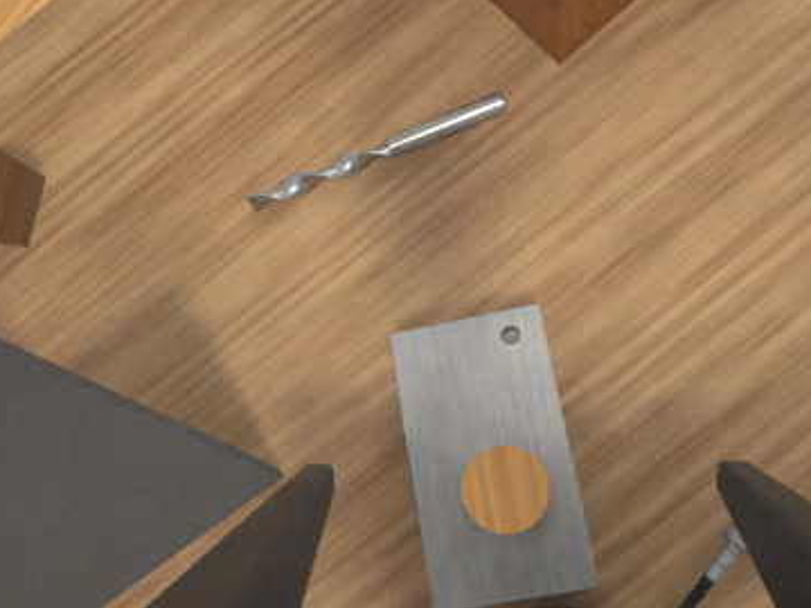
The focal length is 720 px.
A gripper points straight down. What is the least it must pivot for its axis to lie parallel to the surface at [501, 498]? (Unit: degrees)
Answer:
90
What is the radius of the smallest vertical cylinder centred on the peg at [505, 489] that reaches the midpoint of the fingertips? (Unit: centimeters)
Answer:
0.7
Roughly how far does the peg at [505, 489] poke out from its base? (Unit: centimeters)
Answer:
1.1
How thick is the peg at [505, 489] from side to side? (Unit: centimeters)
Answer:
2.3
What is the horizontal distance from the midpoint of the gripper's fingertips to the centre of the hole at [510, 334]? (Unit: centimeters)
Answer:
4.1
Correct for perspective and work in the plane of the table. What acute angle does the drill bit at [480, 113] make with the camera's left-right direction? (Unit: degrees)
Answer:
18
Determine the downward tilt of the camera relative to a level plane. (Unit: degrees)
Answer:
70
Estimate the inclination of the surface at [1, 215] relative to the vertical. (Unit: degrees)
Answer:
0
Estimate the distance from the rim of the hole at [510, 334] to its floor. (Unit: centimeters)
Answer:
0.6
